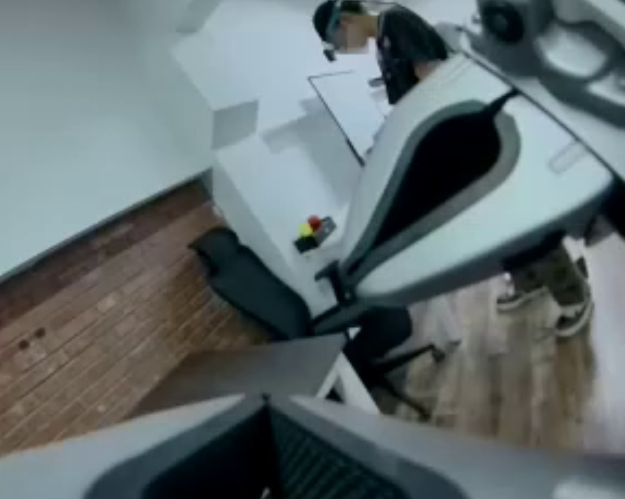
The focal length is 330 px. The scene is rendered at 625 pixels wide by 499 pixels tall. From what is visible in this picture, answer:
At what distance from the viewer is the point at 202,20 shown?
1372 millimetres

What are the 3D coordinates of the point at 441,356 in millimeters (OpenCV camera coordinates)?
(624, 511, 1537)

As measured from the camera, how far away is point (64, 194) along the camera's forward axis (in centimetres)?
93.6

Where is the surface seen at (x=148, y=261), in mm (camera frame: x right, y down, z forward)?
(-678, 55, 1256)

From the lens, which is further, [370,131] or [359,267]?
[370,131]

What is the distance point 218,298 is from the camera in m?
1.465

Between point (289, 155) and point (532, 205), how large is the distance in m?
2.170

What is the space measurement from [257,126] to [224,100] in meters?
0.334

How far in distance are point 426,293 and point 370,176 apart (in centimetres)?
5.6

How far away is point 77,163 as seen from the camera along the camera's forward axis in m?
1.000

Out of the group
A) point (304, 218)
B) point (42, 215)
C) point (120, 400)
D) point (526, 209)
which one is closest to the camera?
point (526, 209)

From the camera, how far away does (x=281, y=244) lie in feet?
5.336

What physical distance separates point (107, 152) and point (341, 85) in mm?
2078

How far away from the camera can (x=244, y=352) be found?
101.8 cm

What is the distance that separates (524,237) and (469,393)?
1.428 m

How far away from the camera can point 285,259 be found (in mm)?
1614

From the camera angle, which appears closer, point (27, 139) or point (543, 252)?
point (543, 252)

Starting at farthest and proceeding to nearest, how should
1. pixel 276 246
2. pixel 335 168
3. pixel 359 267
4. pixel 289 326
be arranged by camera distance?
pixel 335 168 > pixel 276 246 > pixel 289 326 > pixel 359 267

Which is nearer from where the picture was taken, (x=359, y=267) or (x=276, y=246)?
(x=359, y=267)

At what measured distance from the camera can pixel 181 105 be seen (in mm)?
1385

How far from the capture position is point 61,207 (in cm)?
92.2

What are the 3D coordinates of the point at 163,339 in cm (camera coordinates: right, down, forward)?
(-58.5, 37.1, 120.5)

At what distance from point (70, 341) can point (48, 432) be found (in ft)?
1.059
